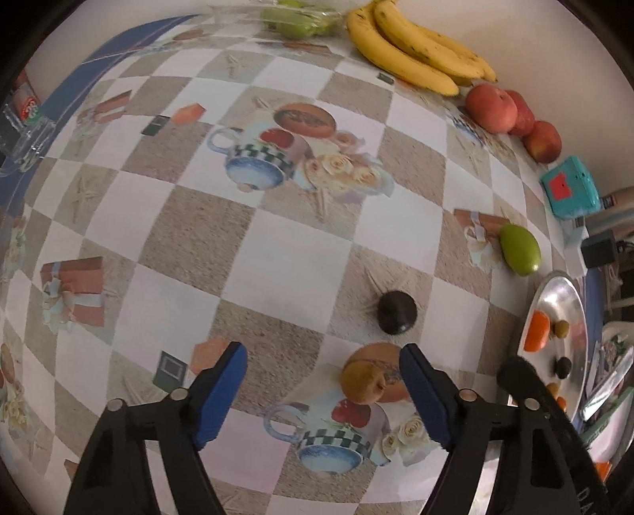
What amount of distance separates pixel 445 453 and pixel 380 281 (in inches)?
6.12

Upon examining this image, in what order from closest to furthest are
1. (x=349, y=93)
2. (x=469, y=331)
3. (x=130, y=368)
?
(x=130, y=368), (x=469, y=331), (x=349, y=93)

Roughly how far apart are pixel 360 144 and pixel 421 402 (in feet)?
0.596

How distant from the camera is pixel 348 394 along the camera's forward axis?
11.7cm

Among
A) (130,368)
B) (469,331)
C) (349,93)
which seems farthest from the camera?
(349,93)

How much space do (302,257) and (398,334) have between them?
0.246 feet

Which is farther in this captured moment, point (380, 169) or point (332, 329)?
point (380, 169)

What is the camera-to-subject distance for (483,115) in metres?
0.213

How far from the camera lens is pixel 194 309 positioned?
12.9 centimetres

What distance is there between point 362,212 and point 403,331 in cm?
8.3

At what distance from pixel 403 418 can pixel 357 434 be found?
3.5 cm

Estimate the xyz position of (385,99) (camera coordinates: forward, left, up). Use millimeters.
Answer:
(203, -68, 162)

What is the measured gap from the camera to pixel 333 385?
13.1 centimetres

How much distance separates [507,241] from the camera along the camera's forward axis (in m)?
0.169

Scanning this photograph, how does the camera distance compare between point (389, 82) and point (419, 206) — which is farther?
point (389, 82)

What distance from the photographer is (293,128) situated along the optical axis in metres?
0.175

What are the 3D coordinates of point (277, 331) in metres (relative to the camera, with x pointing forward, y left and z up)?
(0.135, 0.023, -0.043)

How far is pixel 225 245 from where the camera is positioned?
143 mm

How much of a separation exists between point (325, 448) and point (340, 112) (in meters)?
0.257

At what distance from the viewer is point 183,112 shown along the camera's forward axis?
0.165 metres

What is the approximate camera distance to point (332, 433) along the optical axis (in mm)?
122

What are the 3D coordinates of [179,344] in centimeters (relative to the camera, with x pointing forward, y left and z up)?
(12.2, 8.3, -5.0)

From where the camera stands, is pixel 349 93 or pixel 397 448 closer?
pixel 397 448
